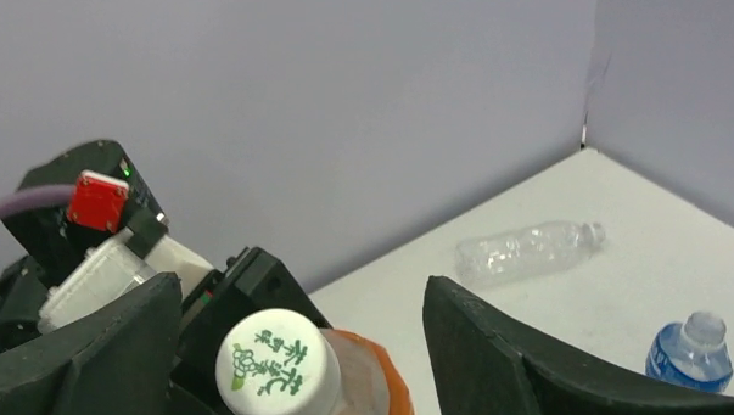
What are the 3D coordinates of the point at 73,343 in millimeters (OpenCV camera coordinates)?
(-51, 24, 86)

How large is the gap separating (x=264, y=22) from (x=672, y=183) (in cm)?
67.8

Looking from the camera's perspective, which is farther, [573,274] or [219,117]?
[573,274]

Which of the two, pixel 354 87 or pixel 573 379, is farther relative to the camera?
pixel 354 87

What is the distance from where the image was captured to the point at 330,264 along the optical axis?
844 mm

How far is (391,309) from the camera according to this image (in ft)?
2.610

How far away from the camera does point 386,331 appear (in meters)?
0.768

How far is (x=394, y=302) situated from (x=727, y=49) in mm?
539

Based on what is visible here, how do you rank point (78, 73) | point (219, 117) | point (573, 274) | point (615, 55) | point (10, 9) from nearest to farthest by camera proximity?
point (10, 9), point (78, 73), point (219, 117), point (573, 274), point (615, 55)

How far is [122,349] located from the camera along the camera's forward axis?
97 millimetres

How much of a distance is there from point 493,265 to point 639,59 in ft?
1.224

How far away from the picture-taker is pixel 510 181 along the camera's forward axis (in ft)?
3.147

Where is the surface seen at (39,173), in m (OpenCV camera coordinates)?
(-0.178, -0.019, 0.269)

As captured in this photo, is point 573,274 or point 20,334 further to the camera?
point 573,274

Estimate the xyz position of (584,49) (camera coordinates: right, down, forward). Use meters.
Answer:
(0.341, -0.250, 0.876)

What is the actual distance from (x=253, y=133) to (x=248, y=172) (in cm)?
5.4

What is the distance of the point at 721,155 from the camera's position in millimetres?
782

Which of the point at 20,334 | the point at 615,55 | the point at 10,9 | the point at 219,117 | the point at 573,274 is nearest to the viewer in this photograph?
the point at 20,334

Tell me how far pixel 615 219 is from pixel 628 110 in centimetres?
17.8

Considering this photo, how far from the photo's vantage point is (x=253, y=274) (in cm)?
23.6

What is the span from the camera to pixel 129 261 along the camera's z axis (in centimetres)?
19.3

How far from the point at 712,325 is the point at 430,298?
43.5 centimetres

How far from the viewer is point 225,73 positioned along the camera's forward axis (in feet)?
1.953
